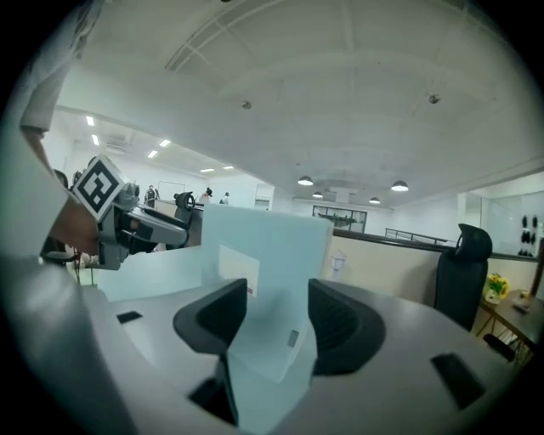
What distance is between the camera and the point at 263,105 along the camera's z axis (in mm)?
2373

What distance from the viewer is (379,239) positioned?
1.826 ft

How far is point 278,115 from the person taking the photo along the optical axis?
2671 mm

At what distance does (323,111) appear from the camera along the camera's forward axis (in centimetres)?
237.8

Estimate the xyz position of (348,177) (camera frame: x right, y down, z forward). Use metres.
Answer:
(3.198, -1.700, 5.279)

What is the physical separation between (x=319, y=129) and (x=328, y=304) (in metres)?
3.878

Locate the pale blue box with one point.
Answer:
(264, 281)

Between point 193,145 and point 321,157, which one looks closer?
point 193,145

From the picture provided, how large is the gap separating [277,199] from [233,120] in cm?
409.8

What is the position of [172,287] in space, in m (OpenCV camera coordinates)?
(-0.383, 0.263, 0.350)

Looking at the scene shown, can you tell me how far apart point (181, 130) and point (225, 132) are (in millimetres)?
1066

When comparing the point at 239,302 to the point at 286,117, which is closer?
the point at 239,302

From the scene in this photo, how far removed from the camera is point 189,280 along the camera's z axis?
42.6 cm

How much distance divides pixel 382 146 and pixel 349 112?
1.642 metres

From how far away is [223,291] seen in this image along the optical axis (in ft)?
0.227

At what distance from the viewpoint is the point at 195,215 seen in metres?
1.109

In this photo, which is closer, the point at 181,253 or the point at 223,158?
the point at 181,253

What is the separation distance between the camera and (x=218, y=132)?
252.8cm
